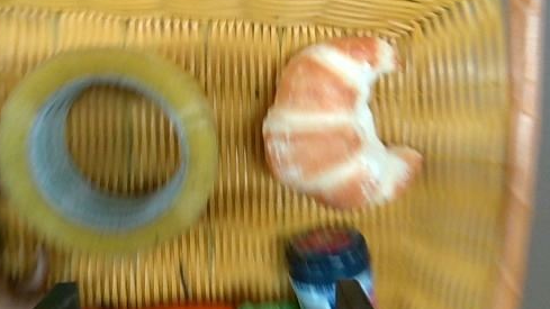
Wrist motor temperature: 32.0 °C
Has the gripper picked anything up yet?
Nothing that can be seen
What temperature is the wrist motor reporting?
32.0 °C
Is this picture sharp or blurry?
Fairly blurry
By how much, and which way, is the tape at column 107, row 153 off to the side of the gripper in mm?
69 left
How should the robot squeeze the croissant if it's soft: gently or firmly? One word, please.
Gently
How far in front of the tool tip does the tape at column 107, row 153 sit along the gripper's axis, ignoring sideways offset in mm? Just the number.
110
